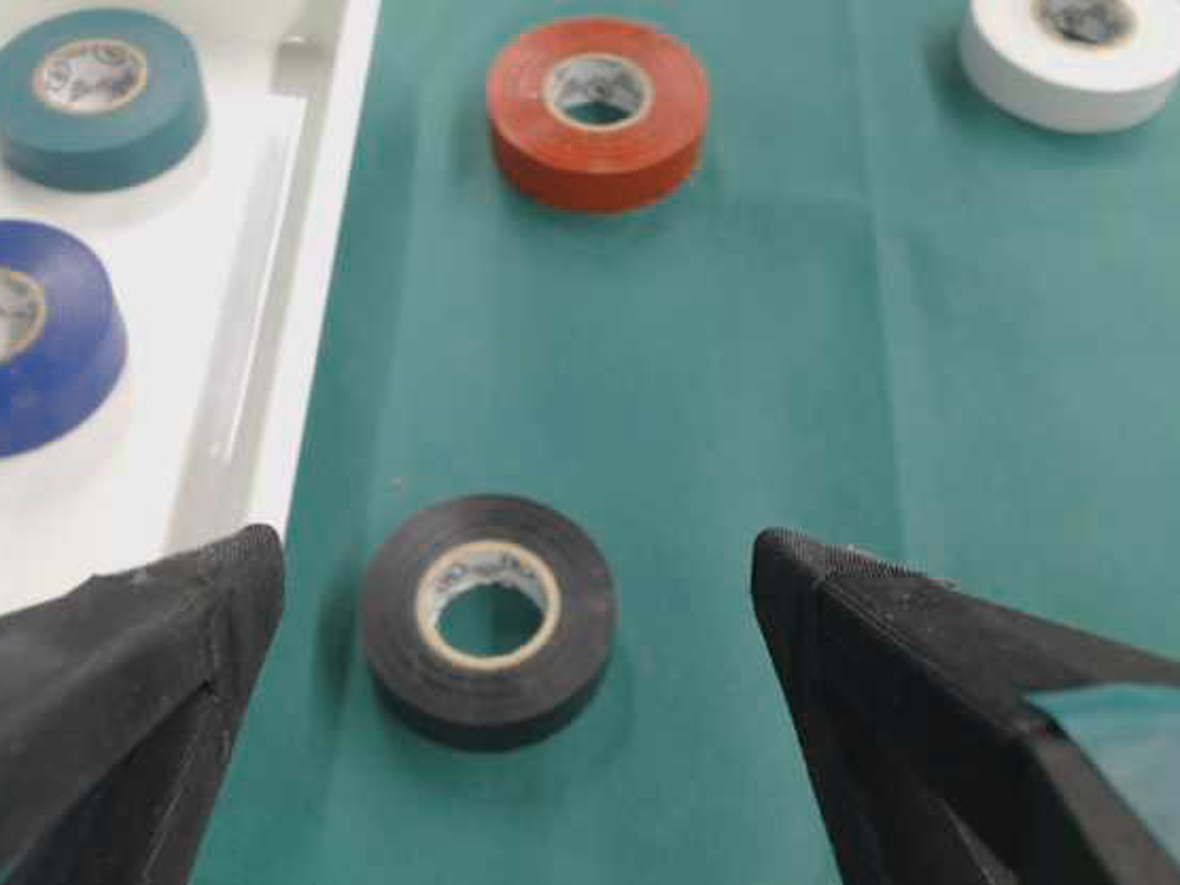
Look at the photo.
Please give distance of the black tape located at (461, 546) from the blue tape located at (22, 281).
0.157 m
